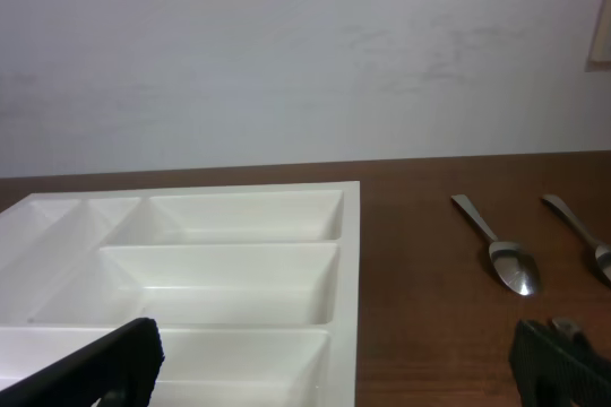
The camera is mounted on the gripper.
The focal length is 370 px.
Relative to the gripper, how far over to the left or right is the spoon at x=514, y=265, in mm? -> 177 mm right.
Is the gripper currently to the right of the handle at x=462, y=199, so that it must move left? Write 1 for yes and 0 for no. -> 0
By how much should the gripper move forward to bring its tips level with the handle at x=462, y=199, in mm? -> 367 mm.
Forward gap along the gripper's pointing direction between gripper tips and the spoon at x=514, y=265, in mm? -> 228 mm.
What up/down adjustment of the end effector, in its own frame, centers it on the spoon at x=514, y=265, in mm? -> 133 mm down.
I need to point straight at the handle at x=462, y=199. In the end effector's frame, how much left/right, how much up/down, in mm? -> 168 mm right; 124 mm down.
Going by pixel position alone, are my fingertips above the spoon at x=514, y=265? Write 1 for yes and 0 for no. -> 0.
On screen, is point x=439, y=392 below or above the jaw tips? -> Below.
